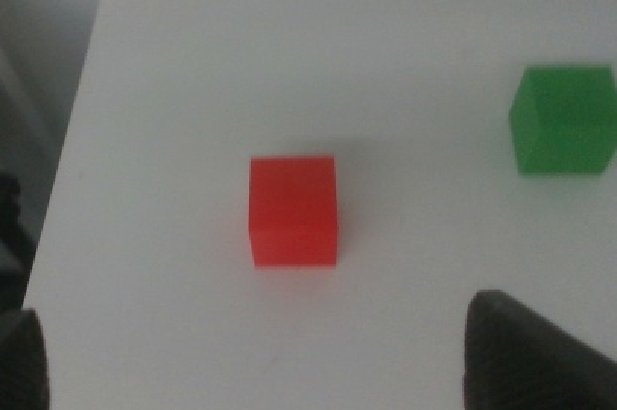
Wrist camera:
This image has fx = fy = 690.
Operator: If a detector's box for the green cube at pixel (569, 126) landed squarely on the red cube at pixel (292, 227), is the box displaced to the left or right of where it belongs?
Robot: left
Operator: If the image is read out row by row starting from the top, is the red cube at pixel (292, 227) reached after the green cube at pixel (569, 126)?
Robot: yes
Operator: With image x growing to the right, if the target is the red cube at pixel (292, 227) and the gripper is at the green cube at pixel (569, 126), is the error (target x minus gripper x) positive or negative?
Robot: negative
